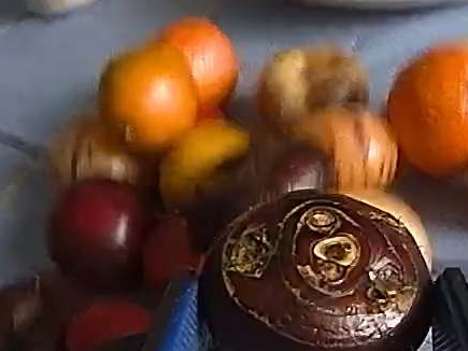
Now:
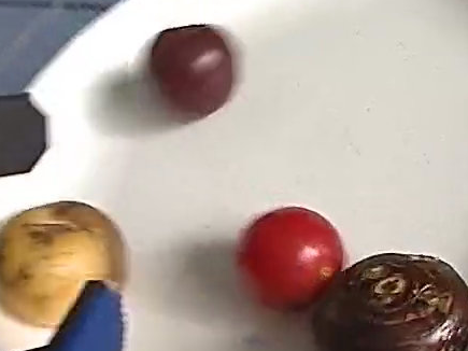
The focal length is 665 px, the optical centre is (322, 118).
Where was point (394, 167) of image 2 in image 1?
out of view
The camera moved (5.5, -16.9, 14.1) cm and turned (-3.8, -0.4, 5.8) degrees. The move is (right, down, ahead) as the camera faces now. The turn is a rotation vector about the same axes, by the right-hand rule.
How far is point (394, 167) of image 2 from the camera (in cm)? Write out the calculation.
Match in image 1: out of view, so can't triangulate
Depth by eye: about 23.5 cm
